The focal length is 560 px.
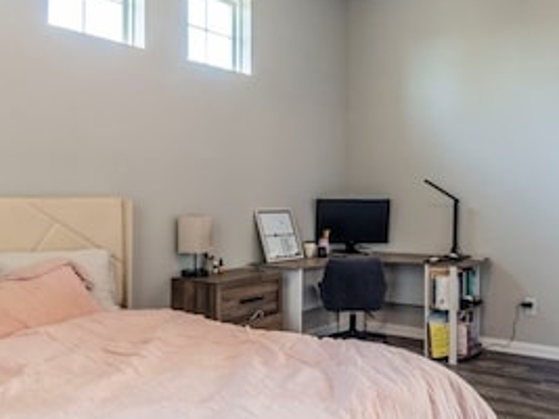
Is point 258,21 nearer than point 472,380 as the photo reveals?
No

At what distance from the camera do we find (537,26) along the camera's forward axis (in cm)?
437

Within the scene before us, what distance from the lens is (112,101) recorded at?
3567mm

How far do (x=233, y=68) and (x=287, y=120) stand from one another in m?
0.67

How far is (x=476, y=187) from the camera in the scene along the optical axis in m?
4.70

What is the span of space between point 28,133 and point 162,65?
1031 mm

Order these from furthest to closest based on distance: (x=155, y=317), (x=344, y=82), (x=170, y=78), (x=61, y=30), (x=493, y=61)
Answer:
1. (x=344, y=82)
2. (x=493, y=61)
3. (x=170, y=78)
4. (x=61, y=30)
5. (x=155, y=317)

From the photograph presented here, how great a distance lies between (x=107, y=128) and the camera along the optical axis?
3548 mm

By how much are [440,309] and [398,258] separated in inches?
23.0

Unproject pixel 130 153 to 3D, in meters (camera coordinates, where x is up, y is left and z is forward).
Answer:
(0.36, 0.92, 3.68)

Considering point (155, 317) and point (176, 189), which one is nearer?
point (155, 317)

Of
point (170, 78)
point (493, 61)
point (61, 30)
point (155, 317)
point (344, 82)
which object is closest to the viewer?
point (155, 317)

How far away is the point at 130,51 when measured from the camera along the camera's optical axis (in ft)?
12.0

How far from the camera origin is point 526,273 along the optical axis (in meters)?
4.43

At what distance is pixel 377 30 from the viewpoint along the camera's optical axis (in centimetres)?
529

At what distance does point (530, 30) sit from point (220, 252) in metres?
3.11

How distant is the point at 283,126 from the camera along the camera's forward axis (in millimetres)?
4827

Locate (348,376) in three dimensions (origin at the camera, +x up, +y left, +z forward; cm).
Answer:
(-53, -23, 177)

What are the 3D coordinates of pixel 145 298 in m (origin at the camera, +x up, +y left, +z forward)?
(-0.57, 0.84, 3.77)

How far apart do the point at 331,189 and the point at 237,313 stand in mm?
1992

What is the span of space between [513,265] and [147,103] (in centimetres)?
314

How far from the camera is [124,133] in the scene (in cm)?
364

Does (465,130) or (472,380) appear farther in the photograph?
(465,130)
